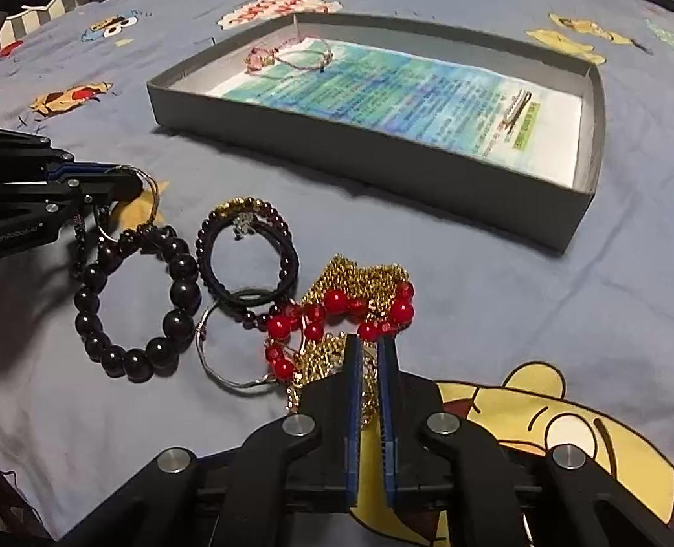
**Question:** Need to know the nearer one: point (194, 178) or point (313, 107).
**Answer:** point (194, 178)

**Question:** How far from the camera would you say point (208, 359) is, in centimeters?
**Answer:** 16.2

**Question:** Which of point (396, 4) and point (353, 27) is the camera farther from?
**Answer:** point (396, 4)

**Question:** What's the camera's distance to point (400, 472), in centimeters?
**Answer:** 7.4

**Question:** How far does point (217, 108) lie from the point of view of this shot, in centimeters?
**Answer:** 21.9

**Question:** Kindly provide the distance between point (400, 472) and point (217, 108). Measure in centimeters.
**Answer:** 21.9

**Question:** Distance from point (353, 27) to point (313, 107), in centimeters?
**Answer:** 13.3

